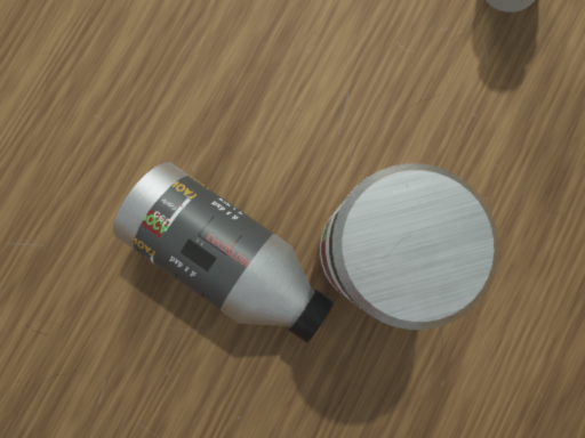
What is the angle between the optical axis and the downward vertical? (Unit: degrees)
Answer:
5 deg
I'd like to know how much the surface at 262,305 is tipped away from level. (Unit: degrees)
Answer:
37 deg
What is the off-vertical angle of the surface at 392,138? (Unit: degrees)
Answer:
90 deg
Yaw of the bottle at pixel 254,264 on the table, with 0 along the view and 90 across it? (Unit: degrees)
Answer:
52 deg
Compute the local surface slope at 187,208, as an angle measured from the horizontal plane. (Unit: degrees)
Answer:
26 deg
